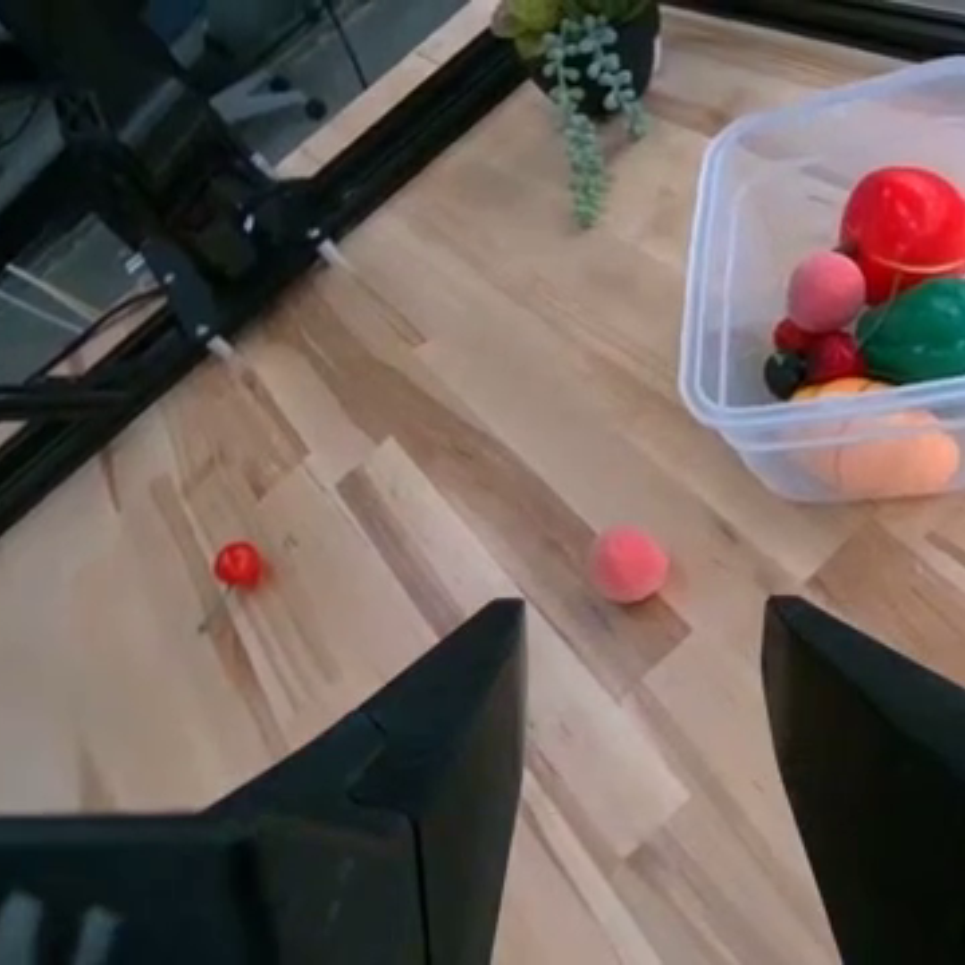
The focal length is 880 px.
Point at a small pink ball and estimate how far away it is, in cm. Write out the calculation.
Position in the image: (829, 285)
Opposite edges: (826, 253), (826, 331)
Span in pixels = 331 - 253 = 78 px
True span ≈ 3.3 cm
Distance from the camera = focal length · true span / span in pixels = 880 · 3.3 / 78 = 37.2 cm
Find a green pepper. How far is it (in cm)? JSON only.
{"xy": [928, 336], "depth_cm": 33.6}
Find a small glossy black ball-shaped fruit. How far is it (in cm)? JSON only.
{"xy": [786, 365], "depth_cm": 38.3}
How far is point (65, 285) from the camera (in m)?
2.64
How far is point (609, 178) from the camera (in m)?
0.56
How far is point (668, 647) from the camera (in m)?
0.36
